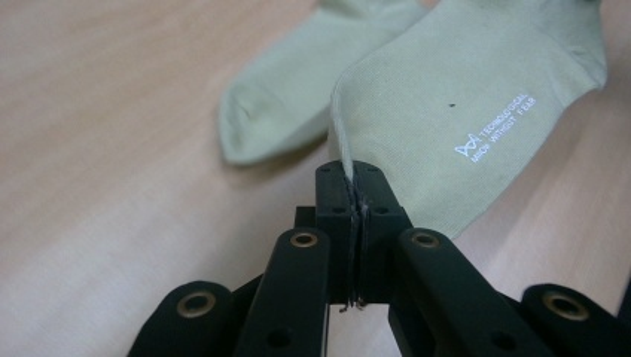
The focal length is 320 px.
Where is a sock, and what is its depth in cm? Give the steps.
Position in the image: (462, 95)
Endpoints: (413, 30), (538, 148)
Span in the image = sqrt((538 - 413)**2 + (148 - 30)**2) = 172 px
True span ~ 7.4 cm
Depth = focal length * true span / span in the image = 320 * 7.4 / 172 = 13.8 cm
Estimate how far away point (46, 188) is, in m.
0.166
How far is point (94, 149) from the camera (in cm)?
17.8
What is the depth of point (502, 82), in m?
0.137
